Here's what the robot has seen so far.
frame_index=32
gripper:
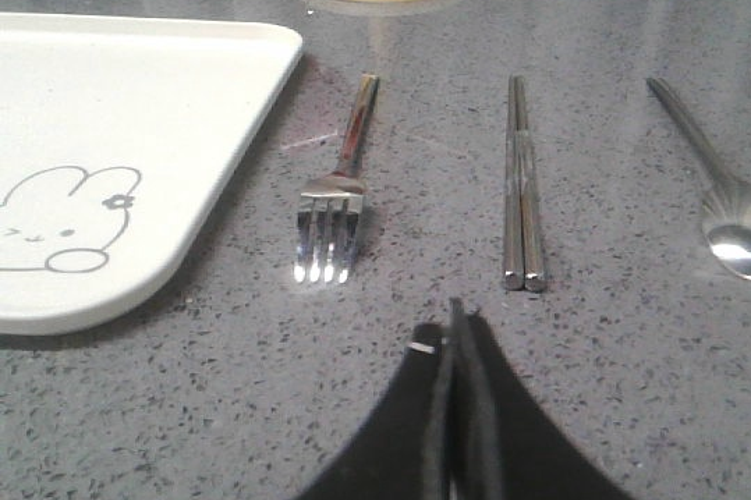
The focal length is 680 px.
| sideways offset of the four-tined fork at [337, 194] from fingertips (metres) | left: 0.042 |
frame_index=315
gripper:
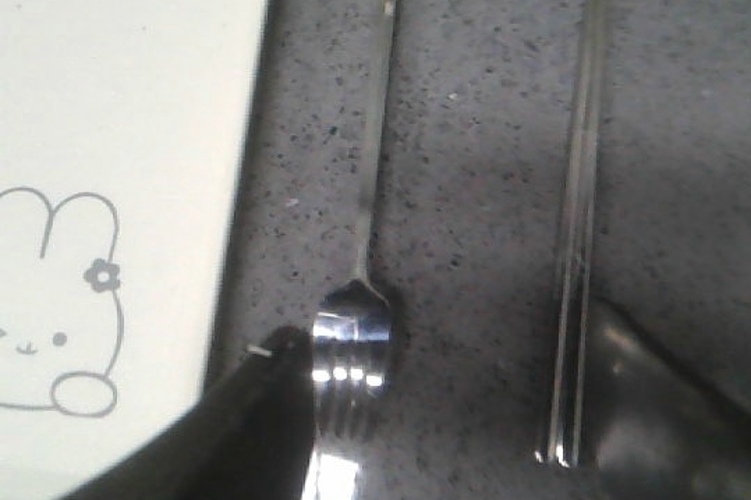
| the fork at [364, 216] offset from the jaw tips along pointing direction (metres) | 0.127 |
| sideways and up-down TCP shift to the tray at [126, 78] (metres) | left: 0.118, then up: 0.019 |
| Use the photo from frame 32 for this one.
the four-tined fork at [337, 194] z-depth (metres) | 0.252 |
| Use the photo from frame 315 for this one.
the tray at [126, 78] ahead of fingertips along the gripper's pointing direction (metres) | 0.149 |
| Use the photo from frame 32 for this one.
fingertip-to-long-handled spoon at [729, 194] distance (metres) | 0.213 |
